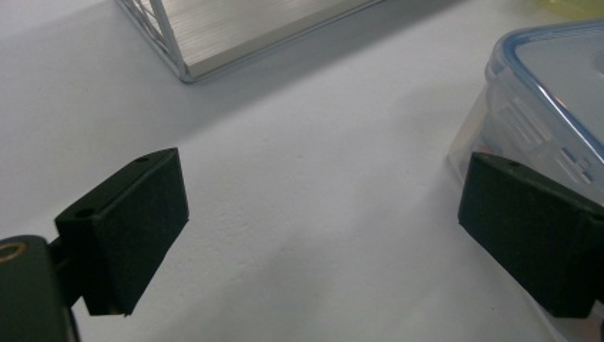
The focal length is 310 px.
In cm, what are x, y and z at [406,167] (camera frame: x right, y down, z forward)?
(5.7, -0.2, 16.8)

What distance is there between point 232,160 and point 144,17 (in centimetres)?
14.3

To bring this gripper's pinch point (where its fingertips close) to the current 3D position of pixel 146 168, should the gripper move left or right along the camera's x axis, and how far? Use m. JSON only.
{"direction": "left", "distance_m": 0.050}

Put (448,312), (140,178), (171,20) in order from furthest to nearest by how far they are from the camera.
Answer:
(171,20) → (448,312) → (140,178)

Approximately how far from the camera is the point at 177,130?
183 mm

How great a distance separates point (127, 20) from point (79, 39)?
0.040 m

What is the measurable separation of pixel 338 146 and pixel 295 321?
0.094m

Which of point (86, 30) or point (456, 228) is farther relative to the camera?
point (86, 30)

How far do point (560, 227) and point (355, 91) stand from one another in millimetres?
153

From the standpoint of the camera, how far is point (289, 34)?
0.228m

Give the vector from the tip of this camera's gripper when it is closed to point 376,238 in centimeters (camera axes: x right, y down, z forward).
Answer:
(2.5, 2.9, 3.2)

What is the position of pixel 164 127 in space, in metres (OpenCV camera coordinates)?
(-0.082, -0.026, 0.184)

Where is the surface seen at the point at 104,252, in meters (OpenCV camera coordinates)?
(-0.039, 0.016, 0.061)

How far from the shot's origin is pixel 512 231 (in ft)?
0.259

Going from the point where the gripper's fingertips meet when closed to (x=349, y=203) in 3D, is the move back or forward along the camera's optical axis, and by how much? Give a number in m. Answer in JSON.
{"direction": "forward", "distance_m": 0.043}

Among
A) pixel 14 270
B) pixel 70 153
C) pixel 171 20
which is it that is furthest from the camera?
pixel 171 20

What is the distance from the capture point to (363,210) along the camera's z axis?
153mm

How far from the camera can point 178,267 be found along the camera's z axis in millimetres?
136

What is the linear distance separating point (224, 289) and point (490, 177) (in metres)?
0.108

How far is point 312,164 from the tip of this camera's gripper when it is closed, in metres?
0.058

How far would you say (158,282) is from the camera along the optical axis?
0.132 meters

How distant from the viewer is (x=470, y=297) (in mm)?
129

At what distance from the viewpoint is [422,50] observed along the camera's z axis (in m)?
0.232

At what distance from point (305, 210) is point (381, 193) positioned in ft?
0.131

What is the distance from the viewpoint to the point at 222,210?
0.500ft

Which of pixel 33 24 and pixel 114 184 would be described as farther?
pixel 33 24

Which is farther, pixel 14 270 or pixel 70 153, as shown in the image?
pixel 70 153
